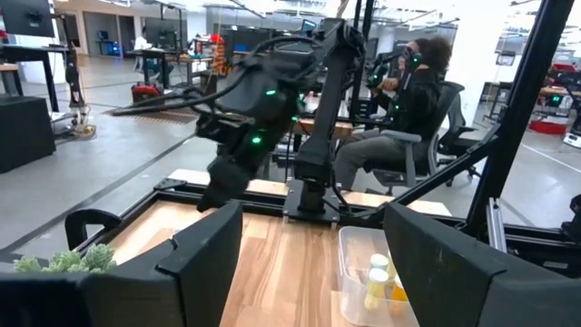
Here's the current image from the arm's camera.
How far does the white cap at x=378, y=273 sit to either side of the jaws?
4.5 in to the right.
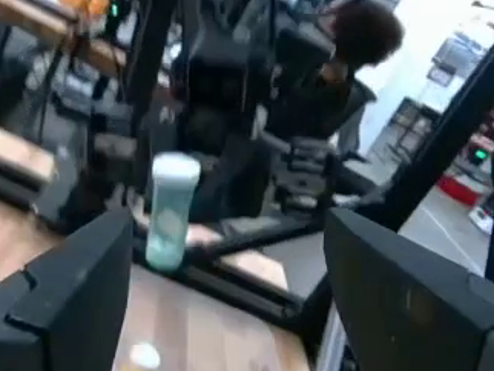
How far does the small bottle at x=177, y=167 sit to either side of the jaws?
0.8 in to the left.
